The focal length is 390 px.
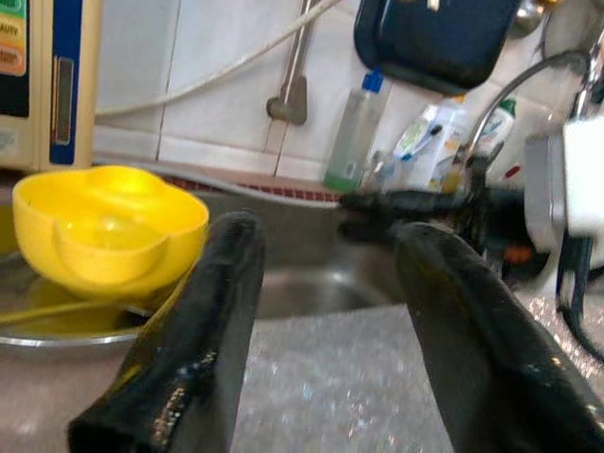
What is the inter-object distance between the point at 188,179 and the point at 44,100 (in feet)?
0.653

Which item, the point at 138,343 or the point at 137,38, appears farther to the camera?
the point at 137,38

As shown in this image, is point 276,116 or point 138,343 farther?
point 276,116

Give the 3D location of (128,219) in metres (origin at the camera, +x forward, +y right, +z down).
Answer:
(0.288, -0.134, -0.005)

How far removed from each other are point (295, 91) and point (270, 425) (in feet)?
1.552

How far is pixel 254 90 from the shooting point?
57.3cm

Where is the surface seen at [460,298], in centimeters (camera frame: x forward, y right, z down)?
(6.9, 2.8, 1.3)

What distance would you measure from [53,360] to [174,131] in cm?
40.9

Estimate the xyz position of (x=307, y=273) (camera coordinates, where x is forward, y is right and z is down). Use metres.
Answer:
(0.643, 0.006, 0.080)

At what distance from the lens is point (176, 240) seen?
0.721 feet

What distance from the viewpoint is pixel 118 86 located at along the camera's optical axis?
0.477 m

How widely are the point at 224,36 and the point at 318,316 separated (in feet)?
1.504

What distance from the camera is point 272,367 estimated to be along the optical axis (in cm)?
16.3

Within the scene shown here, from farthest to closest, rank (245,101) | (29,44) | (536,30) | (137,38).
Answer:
(536,30), (245,101), (137,38), (29,44)

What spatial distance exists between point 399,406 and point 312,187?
510 mm

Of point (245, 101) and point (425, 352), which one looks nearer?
point (425, 352)

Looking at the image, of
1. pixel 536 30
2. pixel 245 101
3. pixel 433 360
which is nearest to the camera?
pixel 433 360

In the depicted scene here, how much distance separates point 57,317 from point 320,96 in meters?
0.538

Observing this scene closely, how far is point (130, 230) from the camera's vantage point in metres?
0.285

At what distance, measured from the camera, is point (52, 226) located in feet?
0.622

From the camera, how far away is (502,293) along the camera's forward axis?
67 millimetres

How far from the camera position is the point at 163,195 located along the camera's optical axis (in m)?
0.291

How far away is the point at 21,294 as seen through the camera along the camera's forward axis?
8.59 inches
